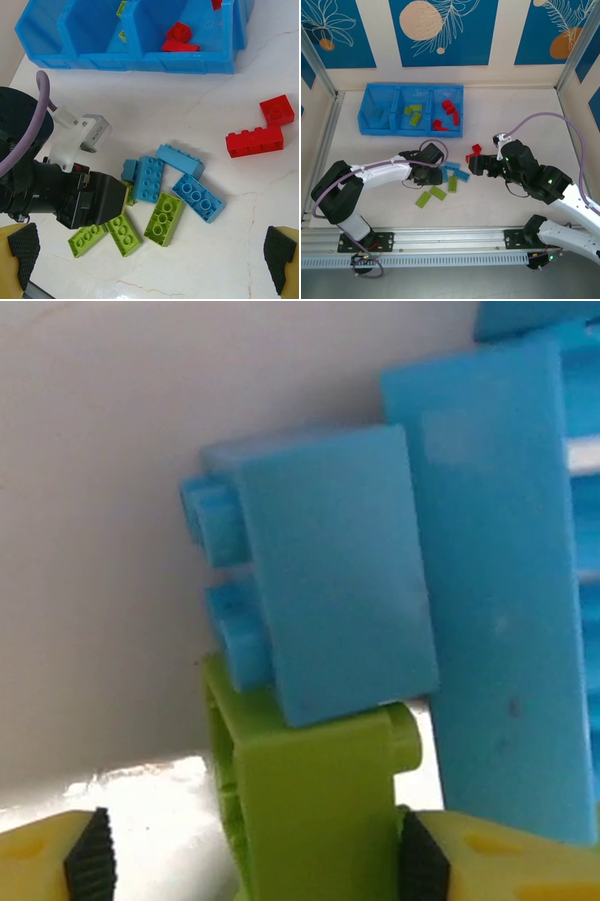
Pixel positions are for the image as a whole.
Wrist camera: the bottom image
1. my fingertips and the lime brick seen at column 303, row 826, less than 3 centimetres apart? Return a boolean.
true
